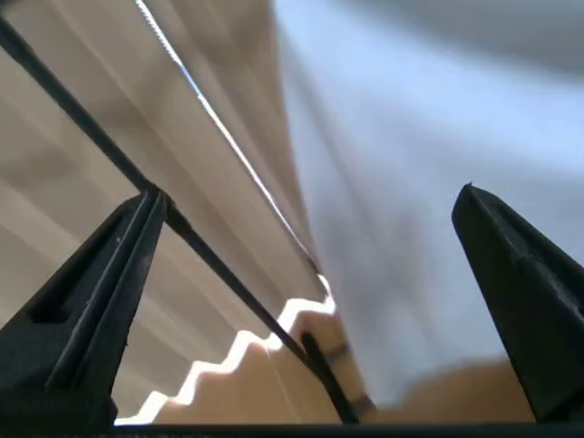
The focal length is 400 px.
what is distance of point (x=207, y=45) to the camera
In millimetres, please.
It's about 702mm away.

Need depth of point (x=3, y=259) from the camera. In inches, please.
I'd estimate 30.0in.

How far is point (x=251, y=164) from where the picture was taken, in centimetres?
Depth: 88.3cm.

